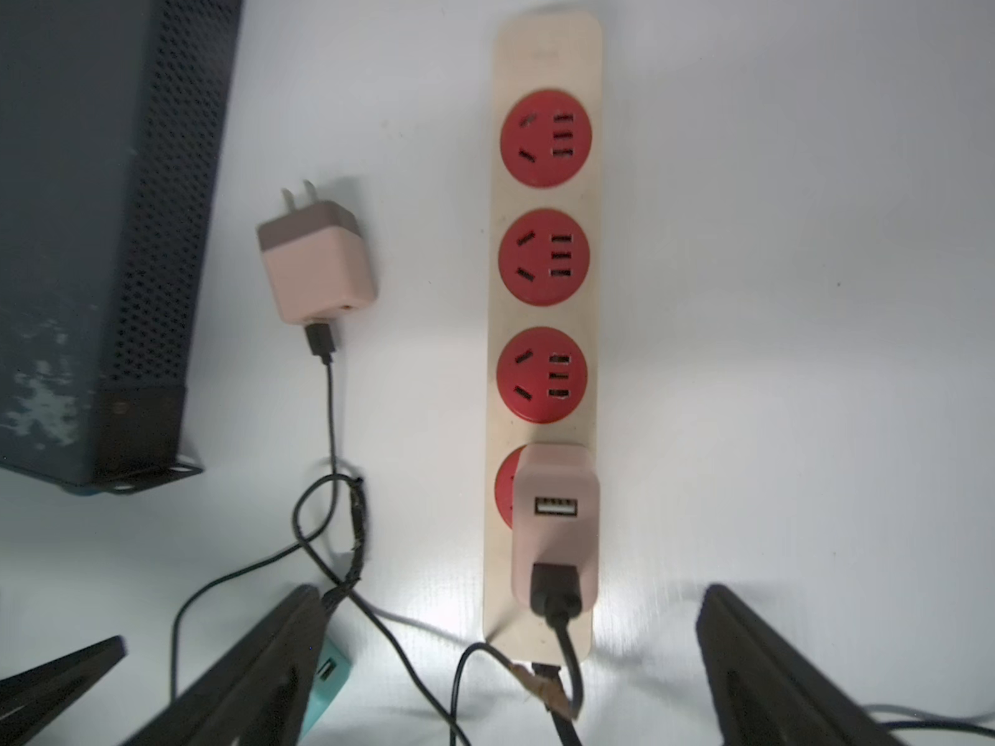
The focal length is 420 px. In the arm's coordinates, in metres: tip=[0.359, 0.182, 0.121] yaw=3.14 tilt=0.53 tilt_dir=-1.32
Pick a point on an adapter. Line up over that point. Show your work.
Adapter: at (313, 244)
Going straight down, the gripper lands at: (525, 555)
Error right in the image ~ -0.102 m
Error up in the image ~ 0.107 m
Image right, in the arm's axes = (cos(yaw), sin(yaw)) = (cos(3.14), sin(3.14)) = (-1.000, 0.002)
Image up, in the arm's axes = (-sin(yaw), cos(yaw)) = (-0.002, -1.000)
Move = error right * image right + error up * image up = -0.102 * (-1.000, 0.002) + 0.107 * (-0.002, -1.000) = (0.102, -0.107) m
Target = tip + move = (0.359, 0.182) + (0.102, -0.107) = (0.461, 0.075) m
Length of the move = sqrt(0.102**2 + (-0.107)**2) = 0.148 m
Lined up before moving (within 0.02 m)? 0.148 >= 0.02, so no
